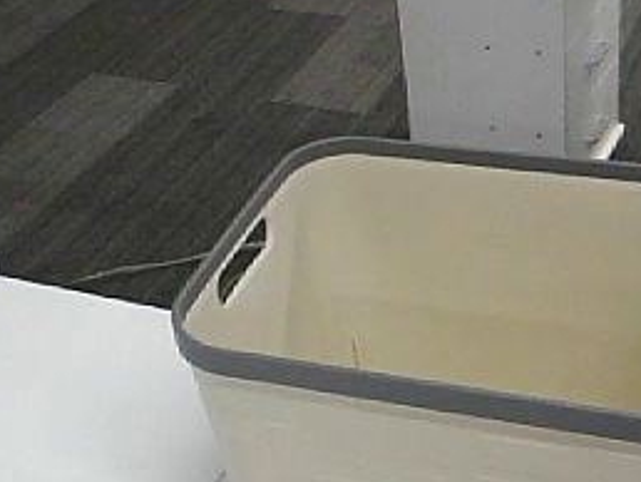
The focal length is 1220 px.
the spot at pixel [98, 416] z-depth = 3.2 feet.
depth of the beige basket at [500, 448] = 2.1 feet.
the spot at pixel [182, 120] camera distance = 9.8 feet.
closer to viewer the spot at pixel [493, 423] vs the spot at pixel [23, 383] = The spot at pixel [493, 423].
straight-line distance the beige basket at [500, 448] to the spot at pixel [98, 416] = 1.4 feet.
